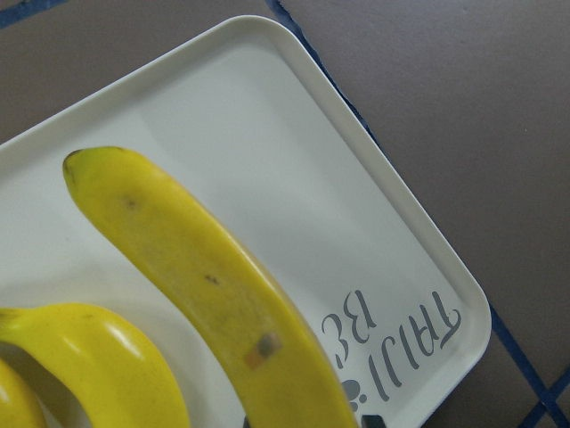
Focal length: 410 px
How far away does the spot at pixel (109, 114) sit from the point where this was shot?
237 mm
How far away does the spot at pixel (403, 291) sit from the point where this was shot?
271 mm
How far away does the spot at pixel (462, 317) sit from the point where this was shot?
280 mm
How far away does the spot at pixel (253, 397) sit from the point where this was shot?
130 mm
How far away does the spot at pixel (301, 340) sit from the point where this was shot?
131 mm
How far away does the spot at pixel (298, 200) sit from the point where this was shot?
261 mm
